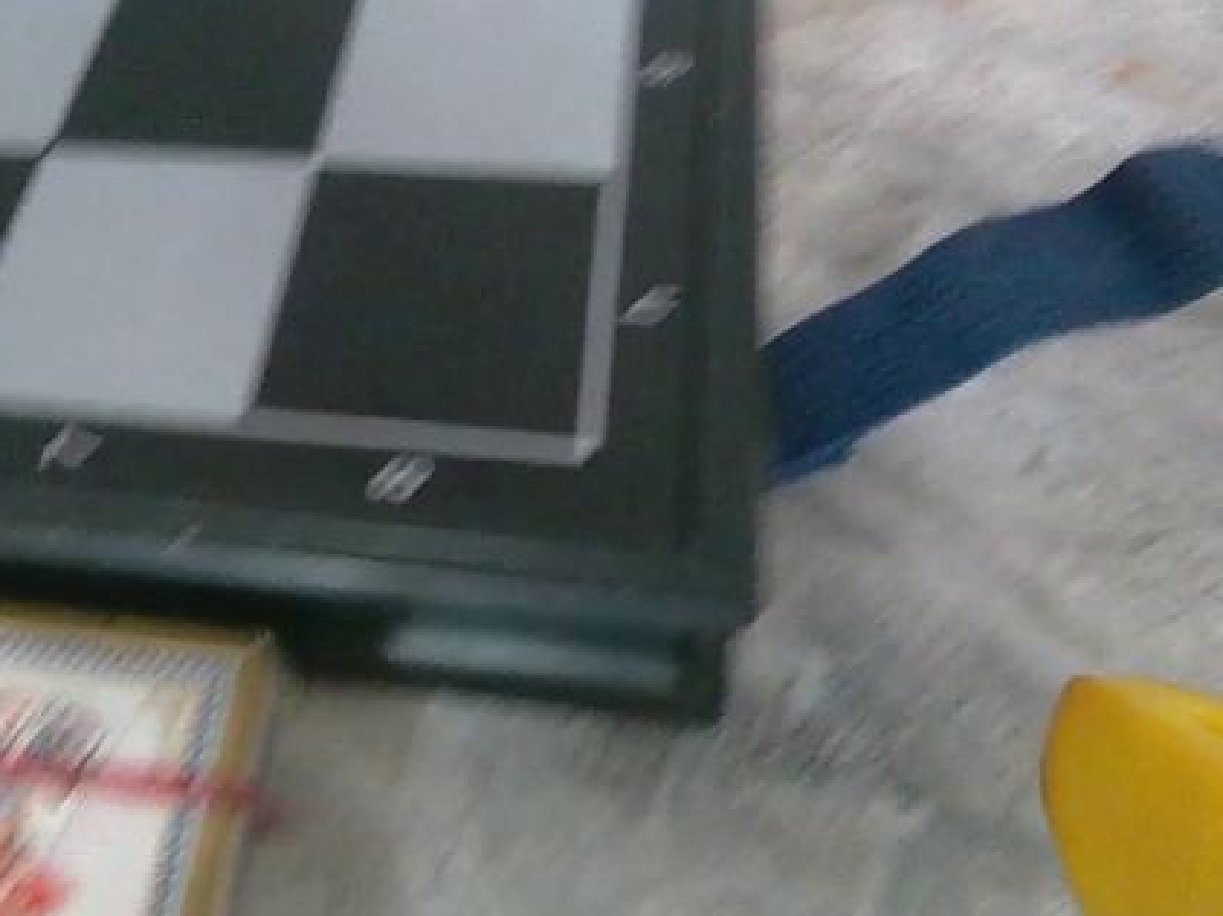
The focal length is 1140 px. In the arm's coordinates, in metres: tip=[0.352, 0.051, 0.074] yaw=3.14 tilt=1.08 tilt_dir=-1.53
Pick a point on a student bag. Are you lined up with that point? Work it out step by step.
Student bag: pixel (1044, 294)
Going straight down, the gripper lands at: (503, 885)
Gap right in the picture ≈ 0.071 m
Gap up in the picture ≈ 0.060 m
Picture right, in the arm's axes = (cos(yaw), sin(yaw)) = (cos(3.14), sin(3.14)) = (-1.000, 0.002)
Picture up, in the arm's axes = (-sin(yaw), cos(yaw)) = (-0.002, -1.000)
Move = gap right × picture right + gap up × picture up = 0.071 × (-1.000, 0.002) + 0.060 × (-0.002, -1.000) = (-0.071, -0.060) m
Goal = tip + move = (0.352, 0.051) + (-0.071, -0.060) = (0.281, -0.009) m
Length of the move = √((-0.071)² + (-0.060)²) = 0.093 m
Lined up (within 0.02 m)? 0.093 ≥ 0.02, so no
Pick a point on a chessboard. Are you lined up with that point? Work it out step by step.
Chessboard: pixel (204, 62)
Going straight down, the gripper lands at: (503, 885)
Gap right in the picture ≈ -0.039 m
Gap up in the picture ≈ 0.104 m
Picture right, in the arm's axes = (cos(yaw), sin(yaw)) = (cos(3.14), sin(3.14)) = (-1.000, 0.002)
Picture up, in the arm's axes = (-sin(yaw), cos(yaw)) = (-0.002, -1.000)
Move = gap right × picture right + gap up × picture up = -0.039 × (-1.000, 0.002) + 0.104 × (-0.002, -1.000) = (0.039, -0.104) m
Goal = tip + move = (0.352, 0.051) + (0.039, -0.104) = (0.391, -0.053) m
Length of the move = √(0.039² + (-0.104)²) = 0.111 m
Lined up (within 0.02 m)? 0.111 ≥ 0.02, so no
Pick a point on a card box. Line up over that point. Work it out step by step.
Card box: pixel (59, 815)
Going straight down, the gripper lands at: (503, 885)
Gap right in the picture ≈ -0.051 m
Gap up in the picture ≈ 0.005 m
Picture right, in the arm's axes = (cos(yaw), sin(yaw)) = (cos(3.14), sin(3.14)) = (-1.000, 0.002)
Picture up, in the arm's axes = (-sin(yaw), cos(yaw)) = (-0.002, -1.000)
Move = gap right × picture right + gap up × picture up = -0.051 × (-1.000, 0.002) + 0.005 × (-0.002, -1.000) = (0.051, -0.005) m
Goal = tip + move = (0.352, 0.051) + (0.051, -0.005) = (0.403, 0.046) m
Length of the move = √(0.051² + (-0.005)²) = 0.051 m
Already lined up (within 0.02 m)? 0.051 ≥ 0.02, so no
